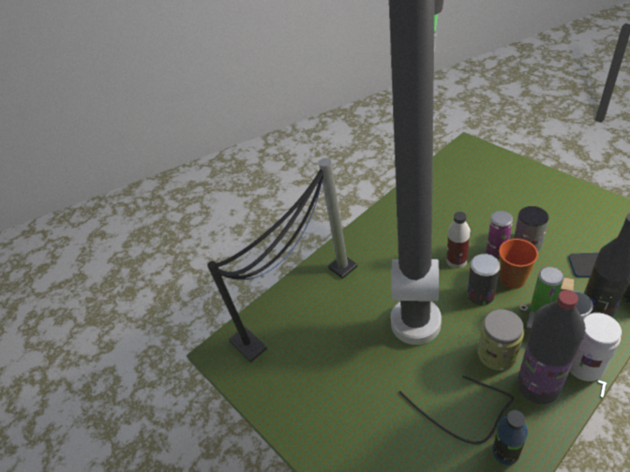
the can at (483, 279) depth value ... 115 cm
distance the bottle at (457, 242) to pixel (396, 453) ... 52 cm
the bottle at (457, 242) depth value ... 124 cm
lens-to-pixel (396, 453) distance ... 101 cm
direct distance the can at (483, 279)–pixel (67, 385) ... 188 cm
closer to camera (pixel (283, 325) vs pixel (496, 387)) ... Pixel (496, 387)
